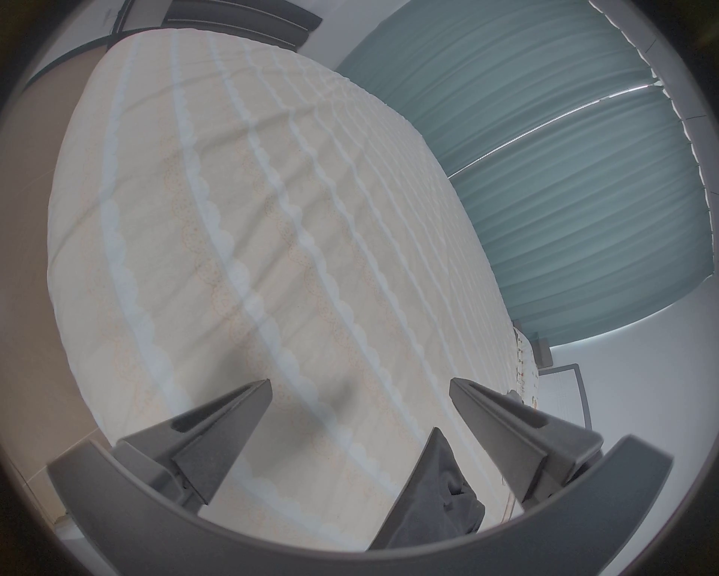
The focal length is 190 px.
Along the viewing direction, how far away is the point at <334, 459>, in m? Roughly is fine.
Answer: The point at <334, 459> sits about 0.13 m away.
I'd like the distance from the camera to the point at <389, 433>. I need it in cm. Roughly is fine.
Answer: Roughly 18 cm.
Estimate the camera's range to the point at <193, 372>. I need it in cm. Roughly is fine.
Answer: I'd estimate 9 cm.
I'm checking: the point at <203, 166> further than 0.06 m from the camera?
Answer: Yes.
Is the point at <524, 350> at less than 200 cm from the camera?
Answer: Yes.
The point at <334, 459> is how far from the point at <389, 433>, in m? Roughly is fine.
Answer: About 0.07 m apart.
